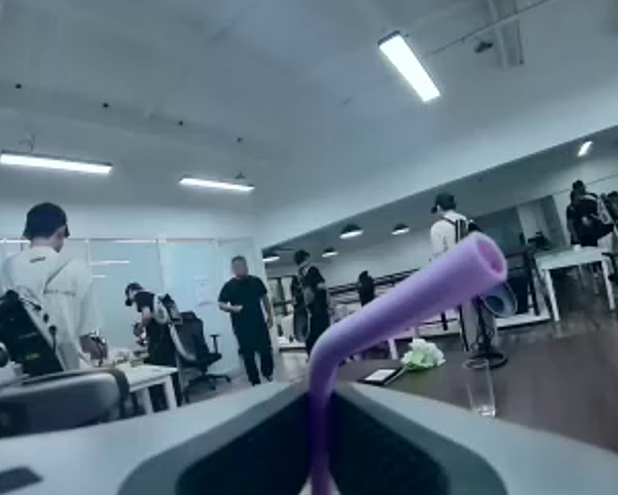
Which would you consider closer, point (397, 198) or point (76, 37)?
point (76, 37)

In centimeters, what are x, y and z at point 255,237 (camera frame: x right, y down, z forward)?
(-116.0, -22.1, 669.0)

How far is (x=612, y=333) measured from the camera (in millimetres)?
762

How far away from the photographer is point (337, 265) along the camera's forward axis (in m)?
6.326

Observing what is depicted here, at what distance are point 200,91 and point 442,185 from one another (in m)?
3.525

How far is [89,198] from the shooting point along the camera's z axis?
4134 millimetres

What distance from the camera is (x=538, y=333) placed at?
2.890 metres

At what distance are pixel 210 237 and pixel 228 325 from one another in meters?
1.637

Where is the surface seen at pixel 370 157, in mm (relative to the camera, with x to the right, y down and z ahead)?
(994, -1475, 4859)

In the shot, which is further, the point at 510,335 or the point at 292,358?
the point at 292,358

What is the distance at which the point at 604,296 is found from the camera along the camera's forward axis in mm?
3181

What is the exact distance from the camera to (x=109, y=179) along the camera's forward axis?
4402 millimetres

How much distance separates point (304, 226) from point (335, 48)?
3290 mm

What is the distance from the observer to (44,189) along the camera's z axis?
12.049 ft

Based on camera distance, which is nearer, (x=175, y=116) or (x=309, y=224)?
(x=175, y=116)

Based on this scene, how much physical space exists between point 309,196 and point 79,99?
3918 millimetres

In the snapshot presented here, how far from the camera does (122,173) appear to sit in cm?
456.4

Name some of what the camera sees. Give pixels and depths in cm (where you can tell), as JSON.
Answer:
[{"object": "straw", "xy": [384, 315]}, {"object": "cup", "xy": [481, 387], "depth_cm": 63.1}]
